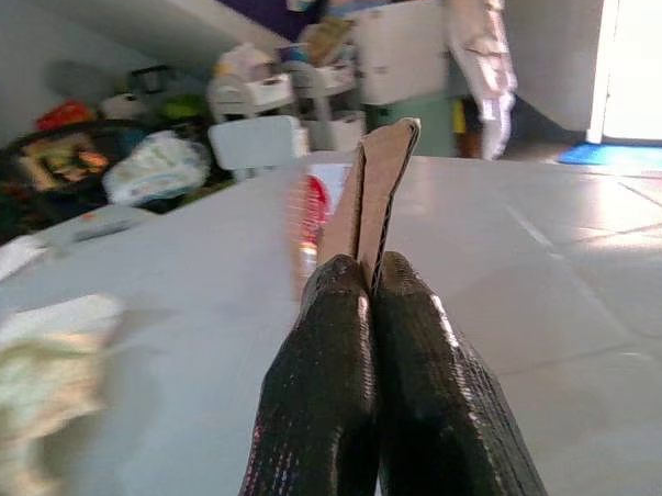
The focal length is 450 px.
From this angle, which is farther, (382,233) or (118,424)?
(118,424)

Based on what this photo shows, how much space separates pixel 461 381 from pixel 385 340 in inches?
0.52

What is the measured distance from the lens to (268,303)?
1.119 ft

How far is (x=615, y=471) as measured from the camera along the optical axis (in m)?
0.183

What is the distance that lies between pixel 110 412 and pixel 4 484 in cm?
6.9

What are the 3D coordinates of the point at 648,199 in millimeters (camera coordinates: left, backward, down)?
(-286, -404, -44)

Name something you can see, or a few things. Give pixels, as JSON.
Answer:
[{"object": "bright doorway", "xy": [642, 66]}]

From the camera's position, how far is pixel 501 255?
35.3cm

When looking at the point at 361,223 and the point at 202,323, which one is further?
the point at 202,323

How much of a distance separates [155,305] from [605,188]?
43.4cm

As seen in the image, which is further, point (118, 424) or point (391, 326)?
point (118, 424)

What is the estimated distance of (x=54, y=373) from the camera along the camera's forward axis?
0.249 m

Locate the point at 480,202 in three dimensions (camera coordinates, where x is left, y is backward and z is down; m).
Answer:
(-0.152, -0.454, -0.046)

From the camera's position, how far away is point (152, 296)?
37.8cm

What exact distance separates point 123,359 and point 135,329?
36mm

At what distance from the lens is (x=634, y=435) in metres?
0.196

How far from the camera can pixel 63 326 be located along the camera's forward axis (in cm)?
30.3

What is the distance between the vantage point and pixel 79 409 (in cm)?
24.1
